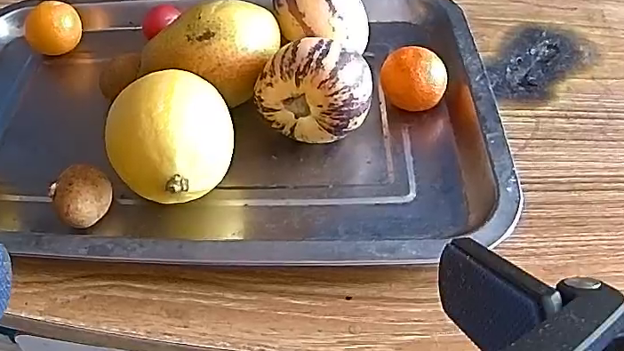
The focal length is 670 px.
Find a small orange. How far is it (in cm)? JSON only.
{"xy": [412, 75], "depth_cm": 32.2}
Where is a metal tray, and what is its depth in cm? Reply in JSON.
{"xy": [382, 195], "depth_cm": 29.5}
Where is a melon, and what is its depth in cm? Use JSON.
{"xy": [313, 3], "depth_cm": 33.8}
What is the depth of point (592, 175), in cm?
28.4
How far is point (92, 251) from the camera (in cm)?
26.7
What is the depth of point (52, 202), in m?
0.292
